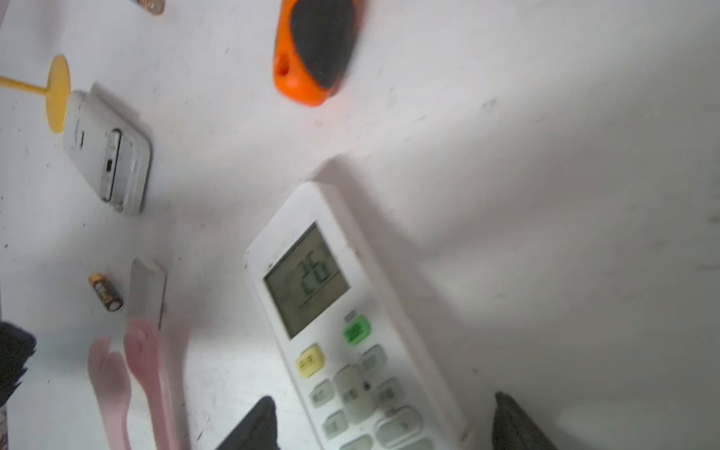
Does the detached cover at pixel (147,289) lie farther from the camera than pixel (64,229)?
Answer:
No.
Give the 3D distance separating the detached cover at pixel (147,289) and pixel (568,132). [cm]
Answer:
They're about 26.2 cm apart.
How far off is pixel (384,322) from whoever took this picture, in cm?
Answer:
Roughly 10.1 cm.
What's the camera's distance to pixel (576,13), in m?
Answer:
The depth is 0.079 m.
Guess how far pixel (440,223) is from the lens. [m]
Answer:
Depth: 0.104 m.
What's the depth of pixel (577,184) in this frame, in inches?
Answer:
About 3.1 in from the camera.
